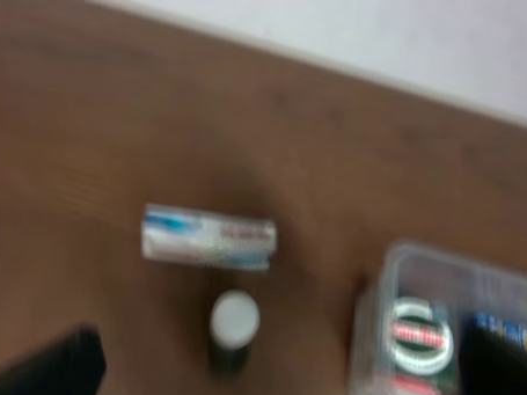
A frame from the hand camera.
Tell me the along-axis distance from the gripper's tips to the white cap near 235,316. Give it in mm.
Roughly 119 millimetres ahead of the tips.

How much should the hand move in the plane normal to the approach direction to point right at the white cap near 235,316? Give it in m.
Go 0.024 metres to the left and 0.098 metres down.

